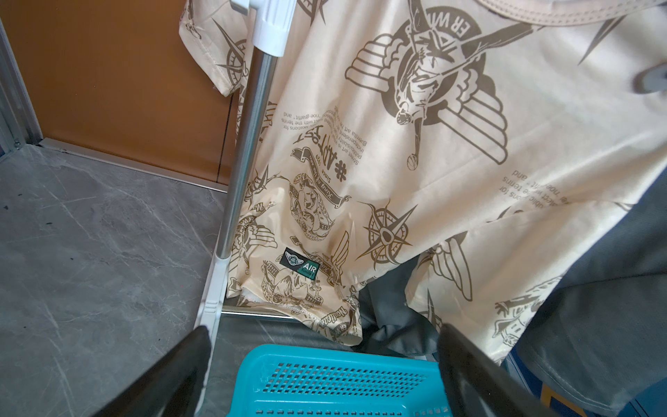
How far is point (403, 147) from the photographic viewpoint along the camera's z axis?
0.787 feet

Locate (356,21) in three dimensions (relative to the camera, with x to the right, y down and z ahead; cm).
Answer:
(2.8, -15.7, 21.4)

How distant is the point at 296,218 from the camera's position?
426 millimetres

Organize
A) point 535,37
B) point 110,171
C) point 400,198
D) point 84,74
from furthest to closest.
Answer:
point 110,171
point 84,74
point 400,198
point 535,37

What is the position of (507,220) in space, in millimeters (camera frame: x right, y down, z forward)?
(167, 14, 215)

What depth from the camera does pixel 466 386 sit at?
3.13 inches

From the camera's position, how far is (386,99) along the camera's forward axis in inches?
8.86

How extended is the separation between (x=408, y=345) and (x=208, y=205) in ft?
1.495

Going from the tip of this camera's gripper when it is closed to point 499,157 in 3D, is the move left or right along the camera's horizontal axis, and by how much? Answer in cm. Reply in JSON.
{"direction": "right", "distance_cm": 14.7}

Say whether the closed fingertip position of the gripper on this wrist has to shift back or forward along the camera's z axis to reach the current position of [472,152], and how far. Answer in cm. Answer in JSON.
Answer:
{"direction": "forward", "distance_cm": 11.2}

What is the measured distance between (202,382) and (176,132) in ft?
1.678

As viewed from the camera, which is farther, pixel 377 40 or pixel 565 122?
pixel 377 40

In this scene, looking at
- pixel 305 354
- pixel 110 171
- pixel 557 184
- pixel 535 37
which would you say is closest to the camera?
pixel 535 37

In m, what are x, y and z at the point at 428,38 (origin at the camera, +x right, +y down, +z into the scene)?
(0.084, -0.128, 0.192)

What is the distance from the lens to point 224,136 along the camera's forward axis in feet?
1.633

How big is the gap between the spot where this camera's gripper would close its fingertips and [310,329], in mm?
377

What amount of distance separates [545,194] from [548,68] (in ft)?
0.300

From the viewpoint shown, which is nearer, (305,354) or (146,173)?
(305,354)

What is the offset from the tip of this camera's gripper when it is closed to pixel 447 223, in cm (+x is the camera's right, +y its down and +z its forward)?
(12.3, -3.2, 14.2)

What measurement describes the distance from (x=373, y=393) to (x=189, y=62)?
600 mm

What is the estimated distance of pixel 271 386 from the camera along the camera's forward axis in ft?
1.042

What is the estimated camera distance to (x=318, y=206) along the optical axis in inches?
14.42

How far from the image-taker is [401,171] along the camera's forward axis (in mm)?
254

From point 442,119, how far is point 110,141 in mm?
616

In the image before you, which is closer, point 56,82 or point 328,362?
point 328,362

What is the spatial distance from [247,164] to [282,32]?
0.132 metres

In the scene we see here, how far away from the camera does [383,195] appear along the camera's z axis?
11.16 inches
